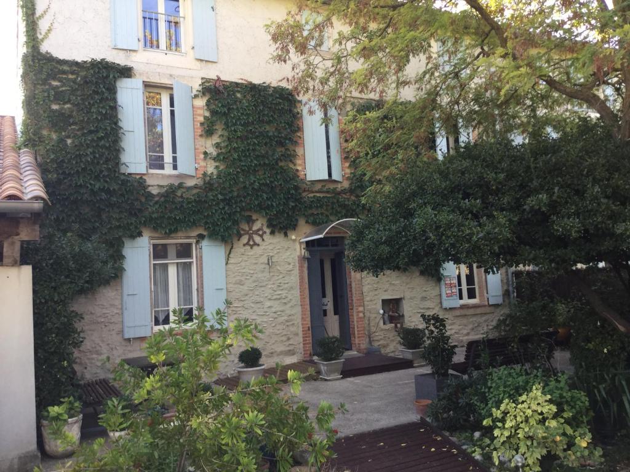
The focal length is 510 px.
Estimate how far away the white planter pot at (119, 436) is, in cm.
370.3
